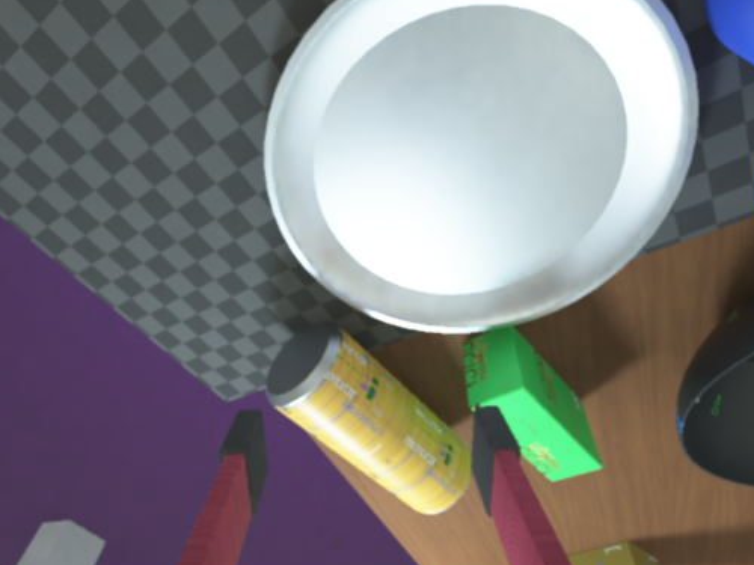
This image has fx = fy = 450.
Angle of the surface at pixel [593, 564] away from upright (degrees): 0
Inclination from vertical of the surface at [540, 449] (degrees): 90
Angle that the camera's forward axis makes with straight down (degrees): 39
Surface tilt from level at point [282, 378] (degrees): 90
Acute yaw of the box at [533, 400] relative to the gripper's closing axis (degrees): 50
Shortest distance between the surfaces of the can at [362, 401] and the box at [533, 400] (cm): 3.5
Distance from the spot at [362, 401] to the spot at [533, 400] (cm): 8.1
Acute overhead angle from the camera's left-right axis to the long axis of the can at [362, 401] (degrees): 52
